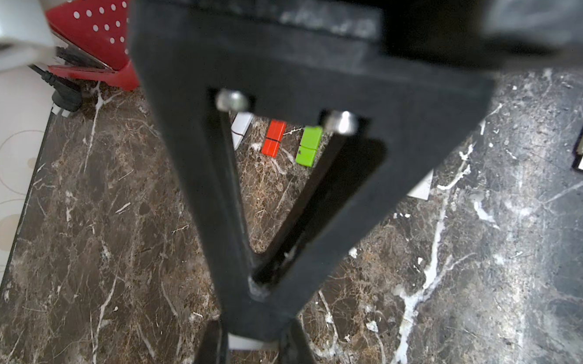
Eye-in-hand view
Input: Check the photo: how much farther is point <87, 228> than point <567, 171>? Roughly is fine.
Output: 10 centimeters
Input: distance from camera to the white drive at <243, 343>? Roughly is fine.
Output: 10 centimeters
Input: Compute the depth of point <12, 320> in camera coordinates. Roughly is fine.
Output: 39 centimeters
